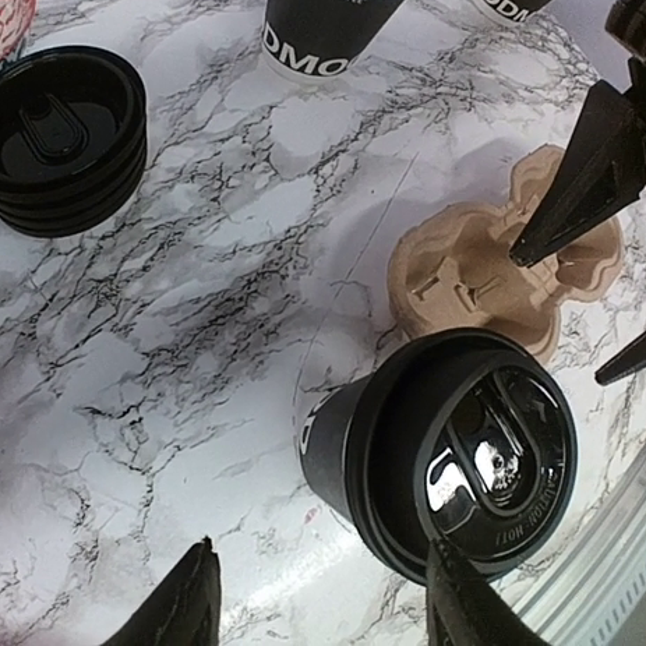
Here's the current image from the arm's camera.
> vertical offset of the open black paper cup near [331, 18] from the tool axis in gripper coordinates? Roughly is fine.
Up by 6 in.
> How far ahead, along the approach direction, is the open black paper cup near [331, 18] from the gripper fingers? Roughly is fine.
8 in.
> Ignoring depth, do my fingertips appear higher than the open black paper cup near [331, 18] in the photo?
No.
